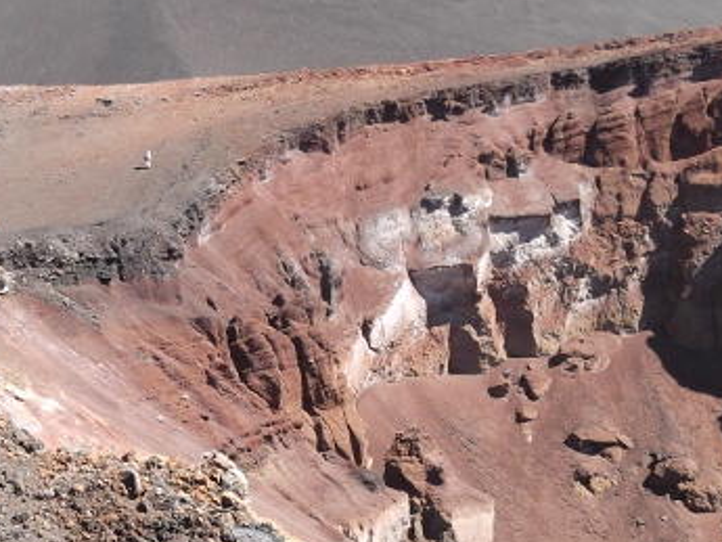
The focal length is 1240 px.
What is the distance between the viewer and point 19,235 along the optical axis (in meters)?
11.7

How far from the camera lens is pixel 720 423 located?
17.7m

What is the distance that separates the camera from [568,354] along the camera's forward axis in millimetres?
17954

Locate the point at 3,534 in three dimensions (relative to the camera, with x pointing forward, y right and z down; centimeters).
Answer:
(458, -136, 101)

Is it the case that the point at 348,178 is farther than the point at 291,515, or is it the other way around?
the point at 348,178

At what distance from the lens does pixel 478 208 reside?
1674cm

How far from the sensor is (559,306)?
59.2 feet

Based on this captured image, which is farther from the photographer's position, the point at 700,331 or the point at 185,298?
the point at 700,331

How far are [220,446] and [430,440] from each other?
4.80 metres

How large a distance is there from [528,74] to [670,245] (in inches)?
123

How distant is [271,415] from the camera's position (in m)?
12.5

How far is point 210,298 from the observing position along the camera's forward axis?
12.6m

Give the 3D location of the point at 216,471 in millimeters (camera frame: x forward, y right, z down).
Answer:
(5549, -649, 908)

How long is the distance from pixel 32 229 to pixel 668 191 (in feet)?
31.7

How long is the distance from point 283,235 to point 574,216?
5105 millimetres

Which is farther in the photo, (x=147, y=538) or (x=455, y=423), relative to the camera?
(x=455, y=423)

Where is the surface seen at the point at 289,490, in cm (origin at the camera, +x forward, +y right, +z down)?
(1200, -69, 213)

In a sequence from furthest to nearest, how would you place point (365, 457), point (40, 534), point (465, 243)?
point (465, 243) → point (365, 457) → point (40, 534)

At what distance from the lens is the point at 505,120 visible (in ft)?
57.9

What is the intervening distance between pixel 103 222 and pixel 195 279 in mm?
1105

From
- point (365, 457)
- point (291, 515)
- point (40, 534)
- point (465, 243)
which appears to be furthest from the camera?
point (465, 243)

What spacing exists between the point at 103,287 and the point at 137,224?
3.50ft

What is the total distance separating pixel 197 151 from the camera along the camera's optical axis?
15189 millimetres
